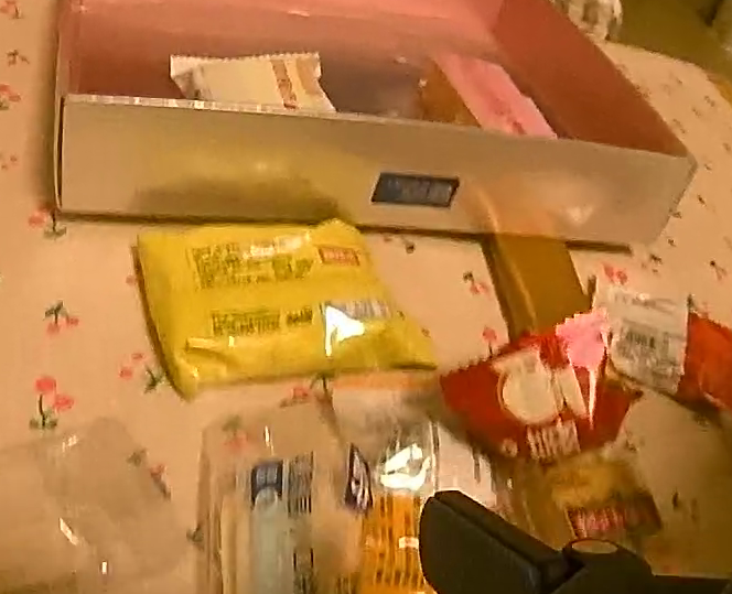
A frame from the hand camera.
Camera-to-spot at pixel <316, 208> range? The camera depth at the spot at pixel <316, 208> is 290 mm.
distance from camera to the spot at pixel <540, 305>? The spot at pixel <540, 305> is at a depth of 298 mm.
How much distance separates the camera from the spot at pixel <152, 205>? The spot at pixel <152, 205> appears at a camera distance of 273 mm.
